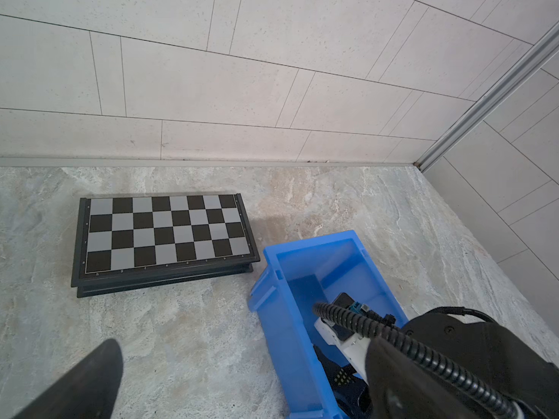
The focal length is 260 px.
Query: The black-and-grey checkerboard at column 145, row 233, relative to the gripper: left side or right side?
Result: left
Query: How far should I advance the hand so its fingertips are level with the black-and-grey checkerboard? Give it in centimeters. A rough figure will do. Number only.
Result: 24
